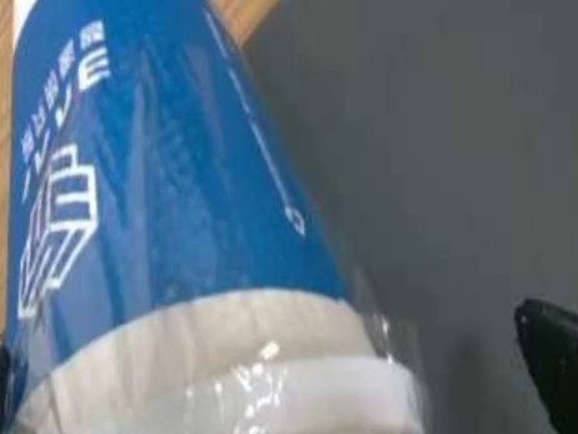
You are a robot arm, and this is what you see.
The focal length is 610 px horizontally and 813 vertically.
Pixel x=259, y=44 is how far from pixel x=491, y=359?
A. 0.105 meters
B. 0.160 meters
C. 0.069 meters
A. 0.105 meters
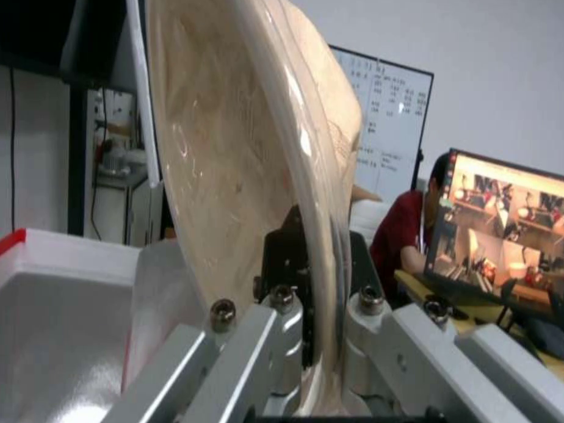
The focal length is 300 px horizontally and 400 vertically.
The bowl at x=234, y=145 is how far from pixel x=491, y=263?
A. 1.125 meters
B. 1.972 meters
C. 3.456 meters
A. 1.125 meters
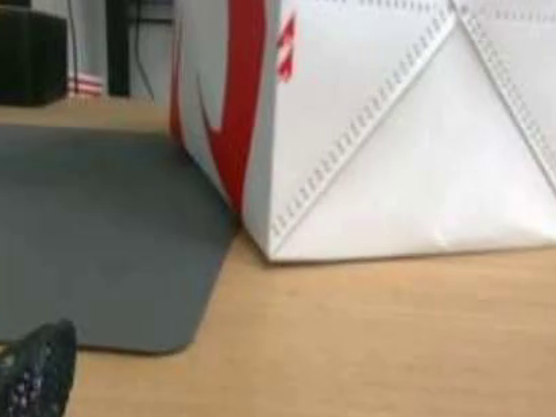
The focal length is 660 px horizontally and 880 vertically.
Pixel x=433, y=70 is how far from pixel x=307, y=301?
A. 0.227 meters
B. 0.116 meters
B. 0.116 meters
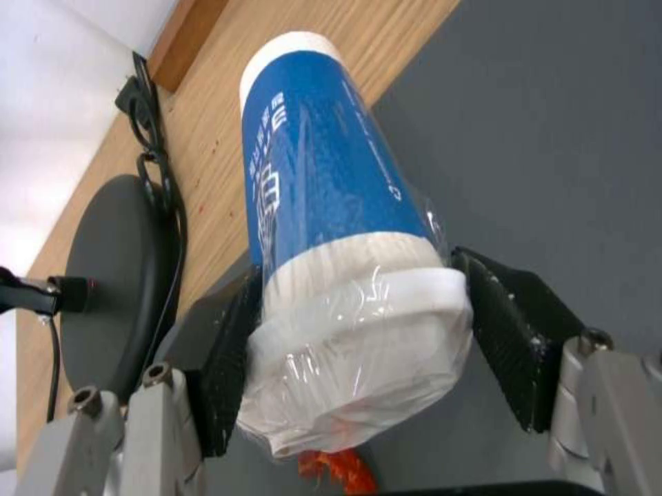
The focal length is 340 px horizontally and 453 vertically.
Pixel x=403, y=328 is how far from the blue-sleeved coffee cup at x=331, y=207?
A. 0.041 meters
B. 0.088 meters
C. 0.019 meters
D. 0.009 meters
A. 0.041 meters
